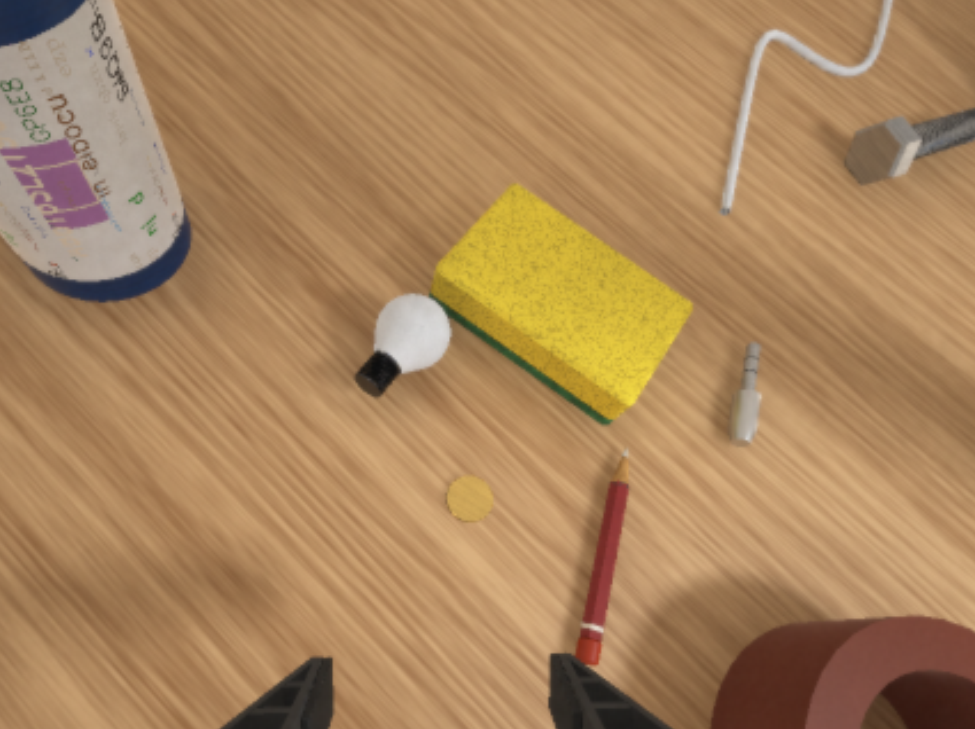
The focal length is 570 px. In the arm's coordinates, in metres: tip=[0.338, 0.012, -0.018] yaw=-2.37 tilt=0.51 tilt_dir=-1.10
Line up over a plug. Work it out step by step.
Plug: at (746, 402)
Where the gripper would land: (406, 671)
Error right in the picture ≈ 0.155 m
Error up in the picture ≈ 0.112 m
Picture right, in the arm's axes = (cos(yaw), sin(yaw)) = (cos(-2.37), sin(-2.37)) = (-0.717, -0.697)
Picture up, in the arm's axes = (-sin(yaw), cos(yaw)) = (0.697, -0.717)
Move = error right * picture right + error up * picture up = 0.155 * (-0.717, -0.697) + 0.112 * (0.697, -0.717) = (-0.033, -0.188) m
New position = tip + move = (0.338, 0.012) + (-0.033, -0.188) = (0.305, -0.176) m
Length of the move = sqrt((-0.033)^2 + (-0.188)^2) = 0.191 m
Lined up before the move (within 0.02 m)? 0.191 >= 0.02, so no
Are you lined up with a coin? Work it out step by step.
Coin: at (469, 498)
Where the gripper would land: (406, 671)
Error right in the picture ≈ 0.025 m
Error up in the picture ≈ 0.066 m
Picture right, in the arm's axes = (cos(yaw), sin(yaw)) = (cos(-2.37), sin(-2.37)) = (-0.717, -0.697)
Picture up, in the arm's axes = (-sin(yaw), cos(yaw)) = (0.697, -0.717)
Move = error right * picture right + error up * picture up = 0.025 * (-0.717, -0.697) + 0.066 * (0.697, -0.717) = (0.028, -0.065) m
New position = tip + move = (0.338, 0.012) + (0.028, -0.065) = (0.366, -0.053) m
Length of the move = sqrt(0.028^2 + (-0.065)^2) = 0.071 m
Lined up (within 0.02 m)? 0.071 >= 0.02, so no
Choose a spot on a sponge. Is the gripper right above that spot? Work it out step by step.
Sponge: at (560, 303)
Where the gripper would land: (406, 671)
Error right in the picture ≈ 0.064 m
Error up in the picture ≈ 0.147 m
Picture right, in the arm's axes = (cos(yaw), sin(yaw)) = (cos(-2.37), sin(-2.37)) = (-0.717, -0.697)
Picture up, in the arm's axes = (-sin(yaw), cos(yaw)) = (0.697, -0.717)
Move = error right * picture right + error up * picture up = 0.064 * (-0.717, -0.697) + 0.147 * (0.697, -0.717) = (0.057, -0.150) m
New position = tip + move = (0.338, 0.012) + (0.057, -0.150) = (0.395, -0.138) m
Length of the move = sqrt(0.057^2 + (-0.150)^2) = 0.160 m
Lined up (within 0.02 m)? 0.160 >= 0.02, so no
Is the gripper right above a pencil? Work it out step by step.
Pencil: at (604, 567)
Where the gripper would land: (406, 671)
Error right in the picture ≈ 0.078 m
Error up in the picture ≈ 0.037 m
Picture right, in the arm's axes = (cos(yaw), sin(yaw)) = (cos(-2.37), sin(-2.37)) = (-0.717, -0.697)
Picture up, in the arm's axes = (-sin(yaw), cos(yaw)) = (0.697, -0.717)
Move = error right * picture right + error up * picture up = 0.078 * (-0.717, -0.697) + 0.037 * (0.697, -0.717) = (-0.030, -0.081) m
New position = tip + move = (0.338, 0.012) + (-0.030, -0.081) = (0.308, -0.069) m
Length of the move = sqrt((-0.030)^2 + (-0.081)^2) = 0.086 m
Lined up (within 0.02 m)? 0.086 >= 0.02, so no
